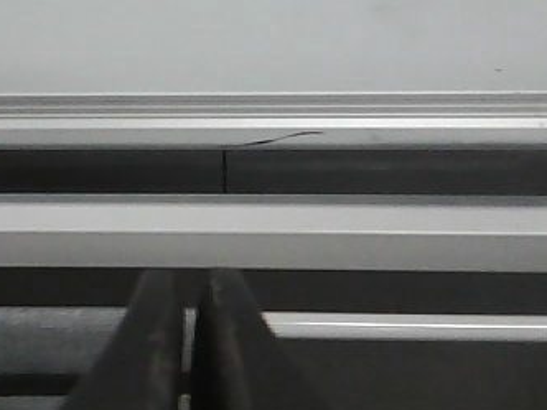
Estimate depth: the spot at pixel [200, 234]. (Unit: mm)
Answer: 285mm
How much distance separates the camera from the spot at pixel [495, 102]? (Unit: mm)
Answer: 256mm
Does the spot at pixel [312, 28] fall at a range of less than 100mm from the camera? Reply YES or NO.
Answer: NO
Tell me the distance between the camera and the spot at pixel [203, 287]. (Unit: mm)
Answer: 105mm
Looking at this photo, what's the depth of the spot at pixel [368, 68]? (Unit: mm)
Answer: 246mm
How far off is the spot at pixel [135, 402] from the spot at pixel [203, 287]? (Unit: mm)
Answer: 27mm
The spot at pixel [312, 28] and the spot at pixel [495, 102]: distance? (Unit: mm)
Answer: 63mm
